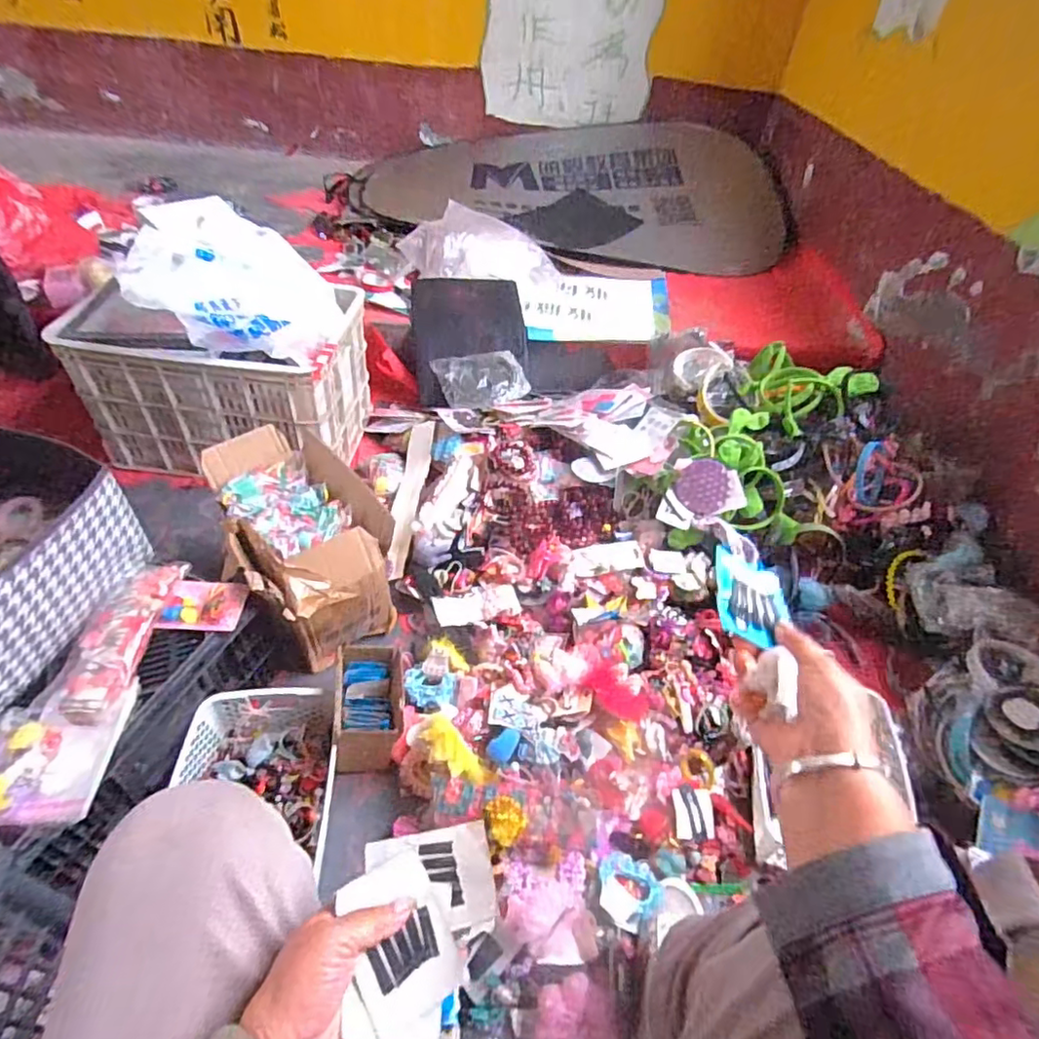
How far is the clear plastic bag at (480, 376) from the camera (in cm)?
142.3
